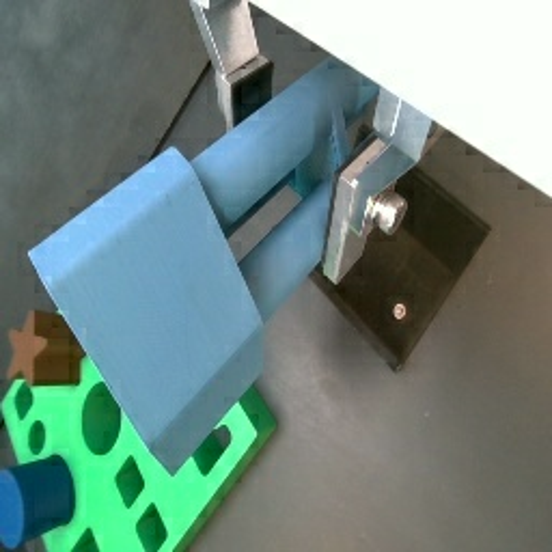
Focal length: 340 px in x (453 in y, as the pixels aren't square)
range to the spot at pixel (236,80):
0.151 m
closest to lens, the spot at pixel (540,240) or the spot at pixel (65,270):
the spot at pixel (65,270)
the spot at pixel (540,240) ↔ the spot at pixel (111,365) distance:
0.311 m
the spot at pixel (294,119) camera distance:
0.131 m
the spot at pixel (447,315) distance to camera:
0.280 m
